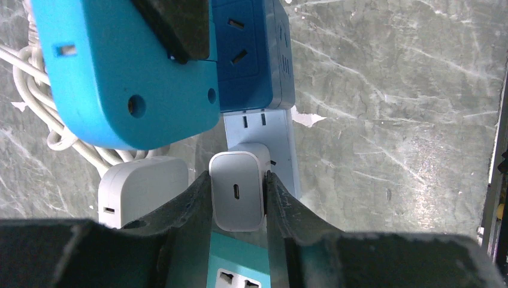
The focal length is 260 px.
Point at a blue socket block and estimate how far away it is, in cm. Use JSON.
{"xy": [136, 101], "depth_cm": 6.9}
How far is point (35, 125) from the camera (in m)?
0.272
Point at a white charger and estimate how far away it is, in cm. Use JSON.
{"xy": [238, 167], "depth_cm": 13.1}
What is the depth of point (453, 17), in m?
0.157
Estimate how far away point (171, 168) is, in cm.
17.6
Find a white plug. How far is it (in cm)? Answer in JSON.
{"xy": [142, 183], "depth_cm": 15.0}
